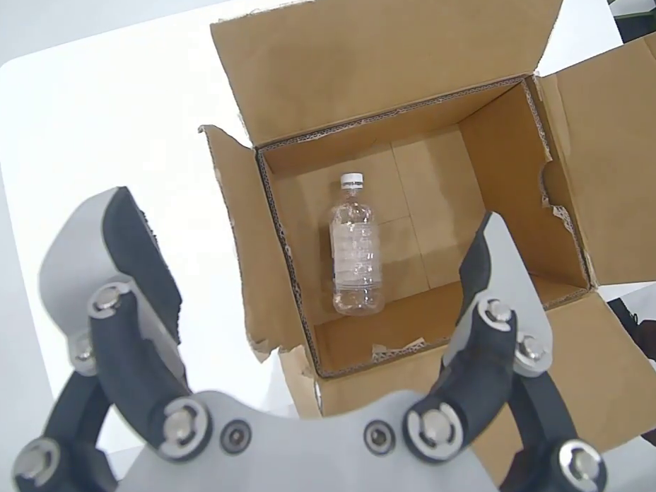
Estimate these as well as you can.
The distance between the lens and the bottle is 431 mm.
The width of the bottle is 63 mm.
The Euclidean distance from the bottle at [355, 253] to the box at [508, 163] measures 224 mm.
The longest visible dimension of the bottle is 184 mm.
